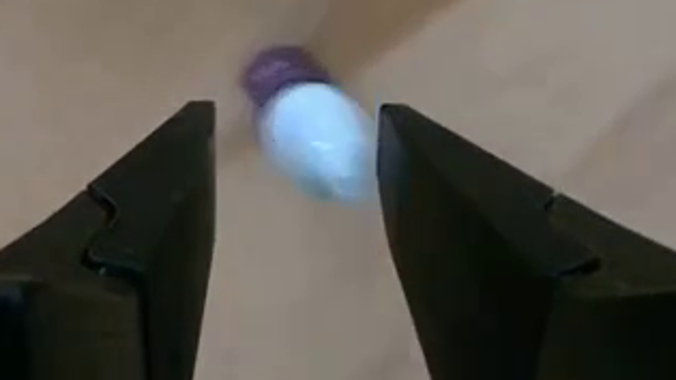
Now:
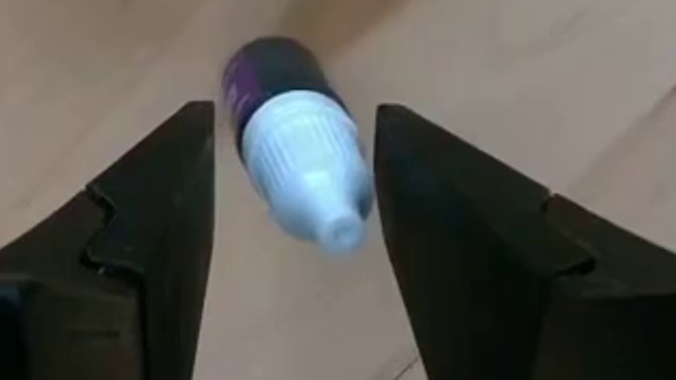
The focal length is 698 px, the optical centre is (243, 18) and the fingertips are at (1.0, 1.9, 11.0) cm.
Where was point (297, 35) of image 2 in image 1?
[310, 47]
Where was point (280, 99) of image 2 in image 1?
[294, 89]
